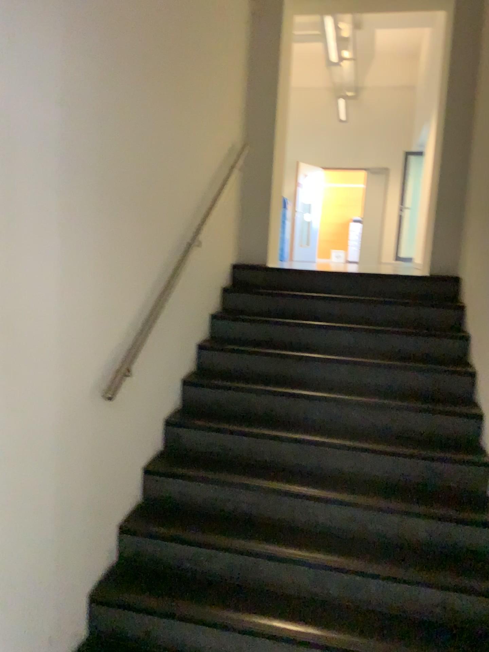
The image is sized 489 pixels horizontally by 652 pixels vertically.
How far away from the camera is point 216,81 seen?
333 cm

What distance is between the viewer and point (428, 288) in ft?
12.8

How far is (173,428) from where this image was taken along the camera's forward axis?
2.97 meters

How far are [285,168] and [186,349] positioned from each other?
226cm

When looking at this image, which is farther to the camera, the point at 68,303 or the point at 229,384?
the point at 229,384

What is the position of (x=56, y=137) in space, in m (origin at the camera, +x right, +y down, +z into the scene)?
(-0.58, -0.56, 1.69)

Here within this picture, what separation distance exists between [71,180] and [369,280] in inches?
107

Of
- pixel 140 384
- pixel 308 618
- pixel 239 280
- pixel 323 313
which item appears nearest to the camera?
pixel 308 618

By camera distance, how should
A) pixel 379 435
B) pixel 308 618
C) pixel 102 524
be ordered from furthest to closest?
pixel 379 435 → pixel 102 524 → pixel 308 618

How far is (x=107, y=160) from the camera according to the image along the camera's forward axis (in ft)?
6.68

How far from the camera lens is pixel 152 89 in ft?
7.84

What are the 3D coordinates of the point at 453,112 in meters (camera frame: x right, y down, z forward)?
(1.53, -1.50, 3.95)

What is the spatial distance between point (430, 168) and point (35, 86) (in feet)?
10.6

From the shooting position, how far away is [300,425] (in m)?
2.95

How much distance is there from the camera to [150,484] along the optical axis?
8.82ft

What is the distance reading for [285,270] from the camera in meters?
4.22

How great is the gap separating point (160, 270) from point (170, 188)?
1.39ft

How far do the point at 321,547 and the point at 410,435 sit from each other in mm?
813

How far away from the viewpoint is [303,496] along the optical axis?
2.60m

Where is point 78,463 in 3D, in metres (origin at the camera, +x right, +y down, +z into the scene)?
(-0.61, 0.54, 2.02)

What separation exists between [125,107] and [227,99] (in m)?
1.61

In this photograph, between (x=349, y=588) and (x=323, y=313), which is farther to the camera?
(x=323, y=313)

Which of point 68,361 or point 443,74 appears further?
point 443,74
